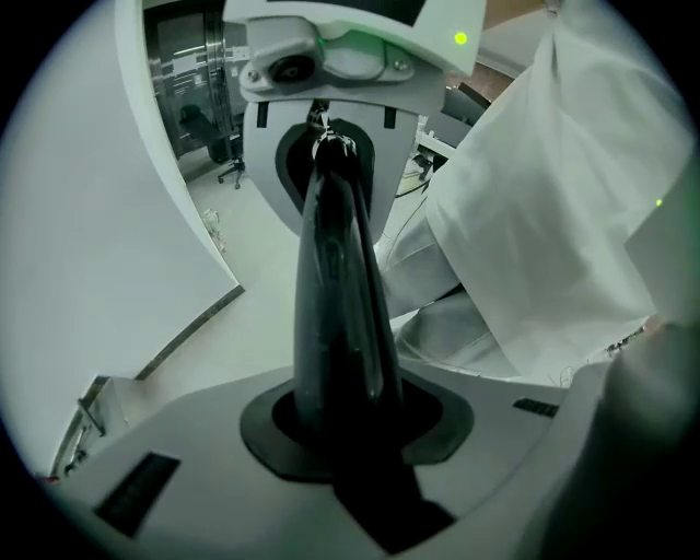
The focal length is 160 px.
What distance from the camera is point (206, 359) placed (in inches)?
29.43

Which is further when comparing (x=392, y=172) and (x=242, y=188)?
(x=242, y=188)

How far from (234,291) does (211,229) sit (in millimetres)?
749

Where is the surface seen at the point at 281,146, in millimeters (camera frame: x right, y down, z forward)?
(-39, -72, 73)

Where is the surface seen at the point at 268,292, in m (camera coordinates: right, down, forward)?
(-0.568, 0.101, 1.047)

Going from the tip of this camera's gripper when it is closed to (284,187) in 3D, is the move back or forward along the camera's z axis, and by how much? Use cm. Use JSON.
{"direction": "back", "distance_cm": 2.0}

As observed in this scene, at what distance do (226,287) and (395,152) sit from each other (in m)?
1.127

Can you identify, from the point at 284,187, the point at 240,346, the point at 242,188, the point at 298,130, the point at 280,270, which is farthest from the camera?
the point at 242,188

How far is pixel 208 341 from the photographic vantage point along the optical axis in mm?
802

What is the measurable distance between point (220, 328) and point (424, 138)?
7.626 ft

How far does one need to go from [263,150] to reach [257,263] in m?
1.257

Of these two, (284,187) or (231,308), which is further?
(231,308)

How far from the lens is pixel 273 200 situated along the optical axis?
0.097 m

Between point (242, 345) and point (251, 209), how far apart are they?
1.257 m

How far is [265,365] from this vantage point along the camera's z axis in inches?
32.11

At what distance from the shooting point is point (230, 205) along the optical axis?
1409mm

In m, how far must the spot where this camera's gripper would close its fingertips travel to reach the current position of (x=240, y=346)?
1.058

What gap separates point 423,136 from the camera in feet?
4.110

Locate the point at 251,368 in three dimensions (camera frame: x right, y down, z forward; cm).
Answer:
(-58.0, 51.8, 79.1)

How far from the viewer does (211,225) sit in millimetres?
1152

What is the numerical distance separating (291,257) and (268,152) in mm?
1216

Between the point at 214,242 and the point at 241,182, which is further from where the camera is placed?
the point at 241,182

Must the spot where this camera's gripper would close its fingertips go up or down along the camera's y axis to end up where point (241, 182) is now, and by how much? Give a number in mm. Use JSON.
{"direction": "up", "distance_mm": 1216}

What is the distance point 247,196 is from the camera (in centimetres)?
150.0

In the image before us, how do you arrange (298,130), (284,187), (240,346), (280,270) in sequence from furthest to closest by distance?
1. (280,270)
2. (240,346)
3. (284,187)
4. (298,130)

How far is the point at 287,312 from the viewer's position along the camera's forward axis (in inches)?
39.65

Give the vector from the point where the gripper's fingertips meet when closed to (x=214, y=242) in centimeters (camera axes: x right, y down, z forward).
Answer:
(-118.2, -35.6, 105.1)
